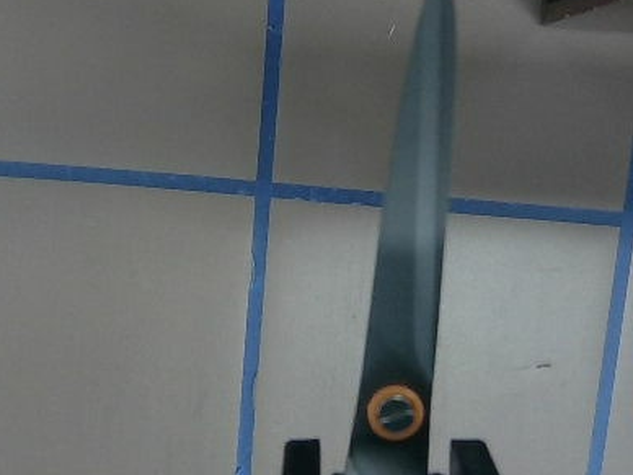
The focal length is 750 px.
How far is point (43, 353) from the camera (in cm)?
49.1
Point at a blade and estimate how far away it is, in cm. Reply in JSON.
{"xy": [384, 470], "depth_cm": 14.2}
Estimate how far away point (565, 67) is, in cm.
47.6
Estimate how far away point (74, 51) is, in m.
0.464
